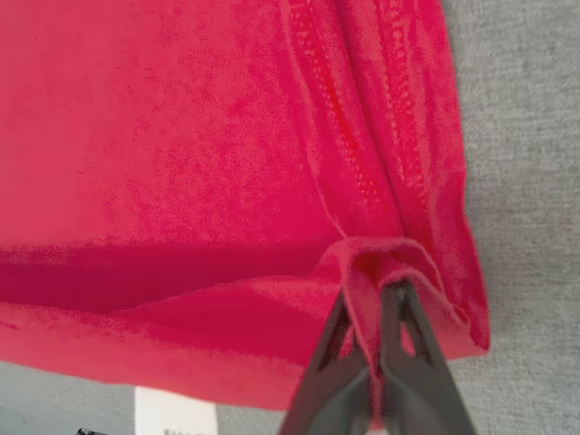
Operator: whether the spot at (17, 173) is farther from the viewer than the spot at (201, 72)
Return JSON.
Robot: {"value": true}
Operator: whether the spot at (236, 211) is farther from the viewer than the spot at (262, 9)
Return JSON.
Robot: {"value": true}
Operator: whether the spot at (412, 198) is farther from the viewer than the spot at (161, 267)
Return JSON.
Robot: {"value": false}
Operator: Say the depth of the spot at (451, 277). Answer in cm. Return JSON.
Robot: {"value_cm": 12.7}
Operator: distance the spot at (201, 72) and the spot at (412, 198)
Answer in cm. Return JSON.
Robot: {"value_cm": 7.1}
